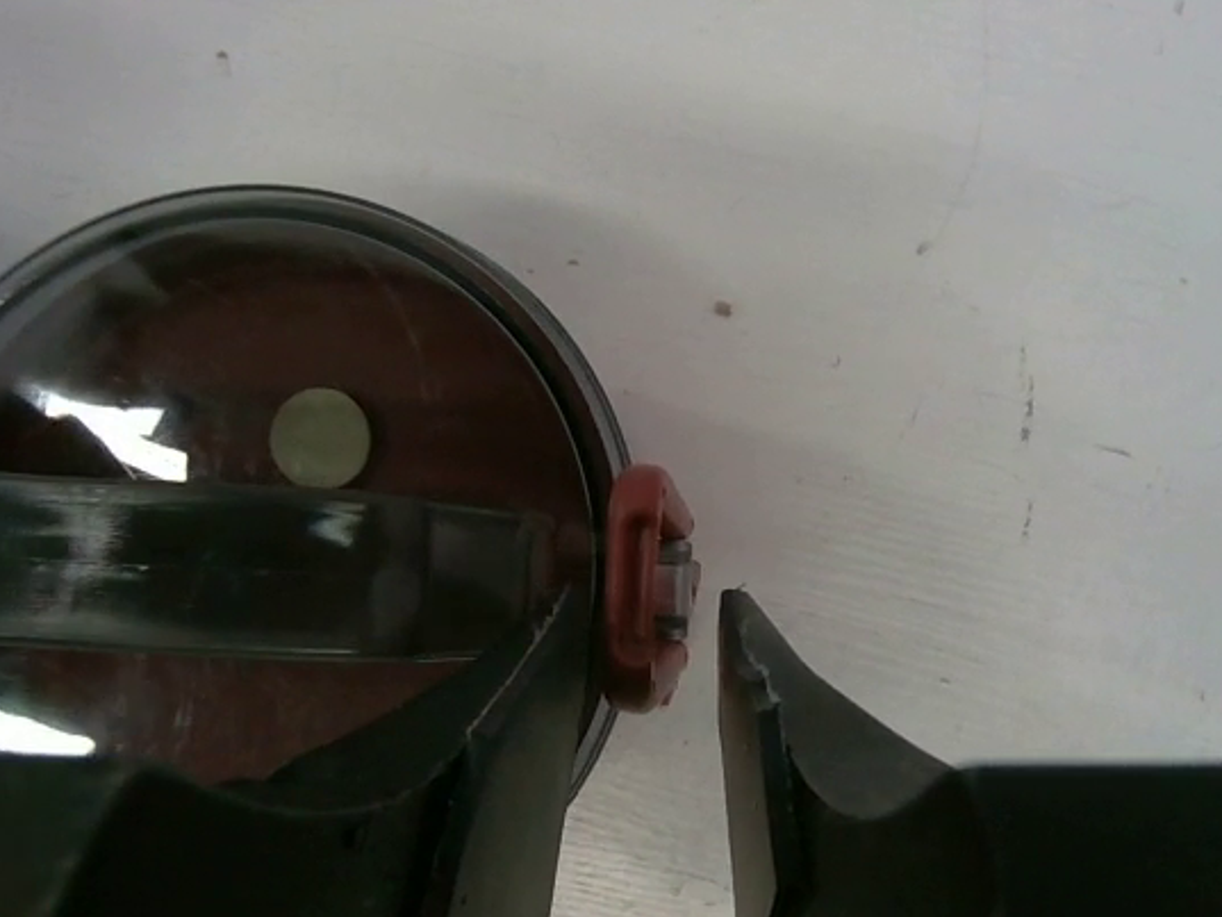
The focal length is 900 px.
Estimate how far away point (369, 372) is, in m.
0.17
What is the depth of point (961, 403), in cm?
30.9
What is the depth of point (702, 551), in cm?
30.7
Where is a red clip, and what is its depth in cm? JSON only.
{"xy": [649, 515], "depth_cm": 15.3}
